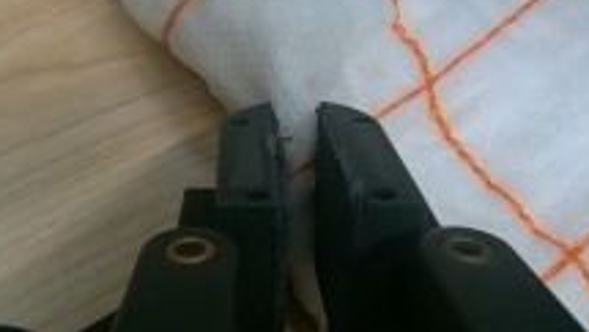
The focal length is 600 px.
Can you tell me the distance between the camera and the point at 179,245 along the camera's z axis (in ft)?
0.233

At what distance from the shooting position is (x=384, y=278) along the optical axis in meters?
0.078

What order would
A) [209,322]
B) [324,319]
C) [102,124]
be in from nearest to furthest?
[209,322] → [324,319] → [102,124]

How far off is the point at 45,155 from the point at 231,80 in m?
0.039

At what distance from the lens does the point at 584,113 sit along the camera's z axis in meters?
0.123

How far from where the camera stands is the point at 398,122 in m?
0.110

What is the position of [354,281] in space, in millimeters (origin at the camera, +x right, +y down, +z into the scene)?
(7, 15, 78)

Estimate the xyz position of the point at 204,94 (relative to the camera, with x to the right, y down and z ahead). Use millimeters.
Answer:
(-19, -14, 119)

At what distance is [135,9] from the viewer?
0.116 meters

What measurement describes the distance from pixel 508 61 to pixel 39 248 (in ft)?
0.321

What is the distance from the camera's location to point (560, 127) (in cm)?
11.9

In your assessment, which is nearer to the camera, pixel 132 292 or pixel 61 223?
pixel 132 292

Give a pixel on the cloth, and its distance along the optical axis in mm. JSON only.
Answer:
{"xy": [480, 15], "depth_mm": 130}

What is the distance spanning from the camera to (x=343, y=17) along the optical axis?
112 mm

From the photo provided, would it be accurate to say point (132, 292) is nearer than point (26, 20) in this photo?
Yes

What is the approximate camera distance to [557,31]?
133 mm

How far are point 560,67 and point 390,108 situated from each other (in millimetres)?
42
